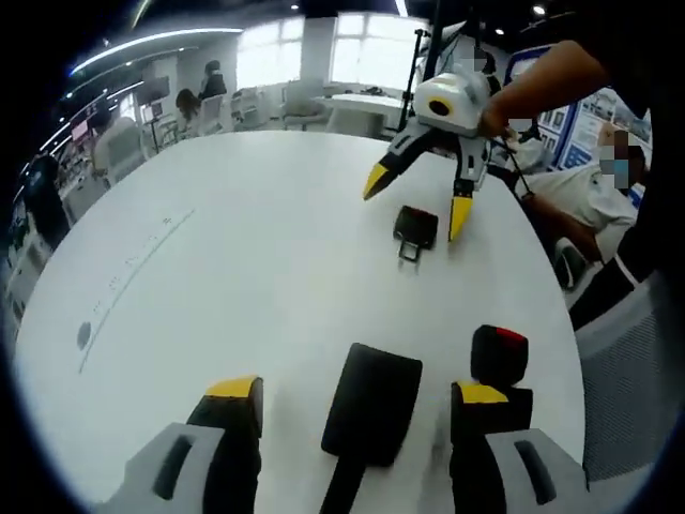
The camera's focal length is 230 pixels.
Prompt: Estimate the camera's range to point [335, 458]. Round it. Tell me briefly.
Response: The camera sees point [335, 458] at a depth of 11cm.

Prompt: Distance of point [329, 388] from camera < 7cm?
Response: no

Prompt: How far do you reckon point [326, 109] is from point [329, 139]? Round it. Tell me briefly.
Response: The actual distance between point [326, 109] and point [329, 139] is close to 246cm.

